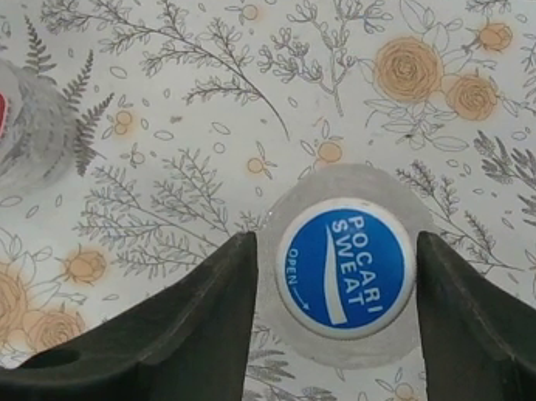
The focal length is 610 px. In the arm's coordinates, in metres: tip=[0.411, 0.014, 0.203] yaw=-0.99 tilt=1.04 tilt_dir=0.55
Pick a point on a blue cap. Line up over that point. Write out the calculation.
Blue cap: pixel (346, 263)
Going straight down, the gripper lands at: (335, 247)
Offset right in the picture: about 0.002 m
Offset up in the picture: about -0.005 m
Picture right, in the arm's axes = (cos(yaw), sin(yaw)) = (cos(-0.99), sin(-0.99)) = (0.549, -0.836)
Picture up, in the arm's axes = (-sin(yaw), cos(yaw)) = (0.836, 0.549)
Move = offset right * picture right + offset up * picture up = 0.002 * (0.549, -0.836) + (-0.005) * (0.836, 0.549) = (-0.003, -0.004) m
Goal = tip + move = (0.411, 0.014) + (-0.003, -0.004) = (0.408, 0.010) m
Distance to move = sqrt((-0.003)^2 + (-0.004)^2) = 0.005 m
Lined up to begin with (within 0.02 m)? 0.005 < 0.02, so yes
